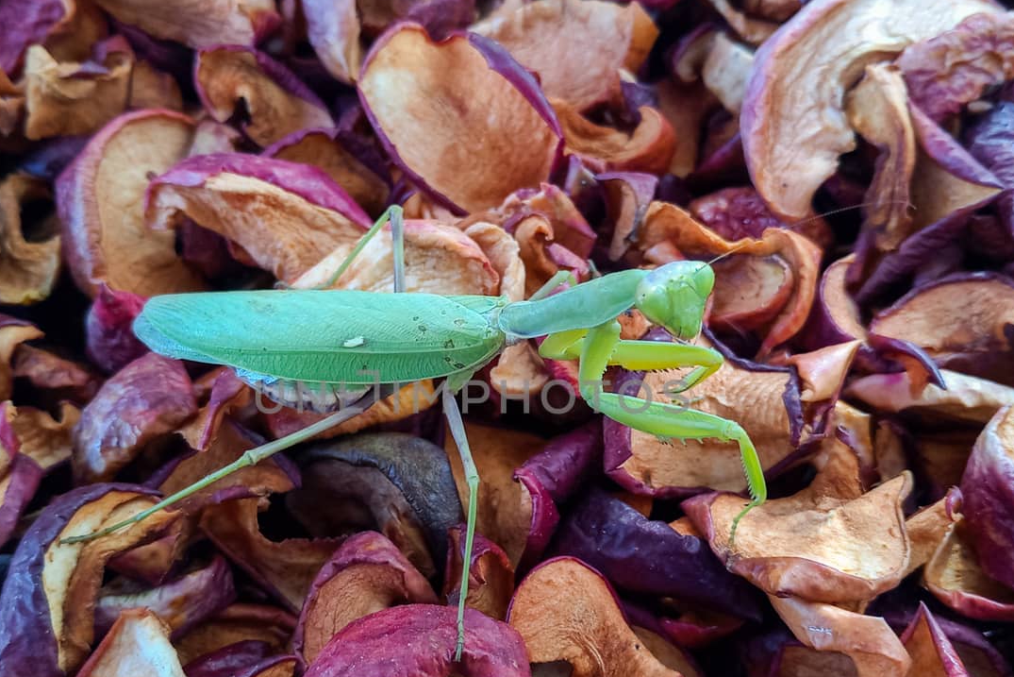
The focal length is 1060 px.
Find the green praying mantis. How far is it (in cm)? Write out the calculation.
Position in the image: (438, 345)
Endpoints: (136, 333), (722, 357)
Size in the image = √((722 − 136)² + (357 − 333)²) = 586 px
Actual size ≈ 7.0 cm
Distance from the camera = focal length × actual size ÷ size in the image = 1060 × 7.0 ÷ 586 = 12.7 cm
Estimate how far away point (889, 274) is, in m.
0.139
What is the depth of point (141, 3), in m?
0.157
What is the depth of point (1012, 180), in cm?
13.5
